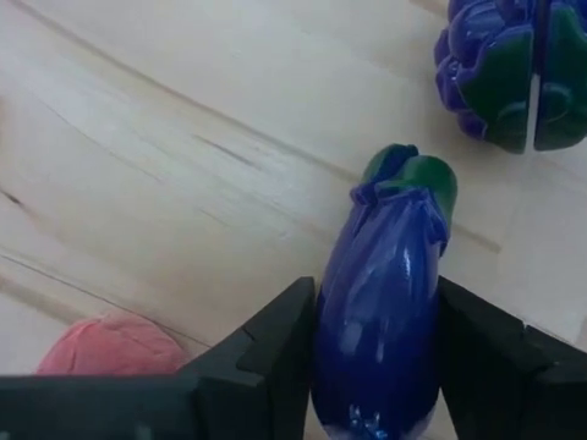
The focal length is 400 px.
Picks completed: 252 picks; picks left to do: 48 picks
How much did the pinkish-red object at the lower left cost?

Can't tell from the photo.

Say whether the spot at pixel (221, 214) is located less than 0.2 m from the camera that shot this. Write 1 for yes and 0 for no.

1

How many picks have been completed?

252 picks

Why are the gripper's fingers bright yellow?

The gripper's fingers are black, not bright yellow.

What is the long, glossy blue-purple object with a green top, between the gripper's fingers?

A toy eggplant.

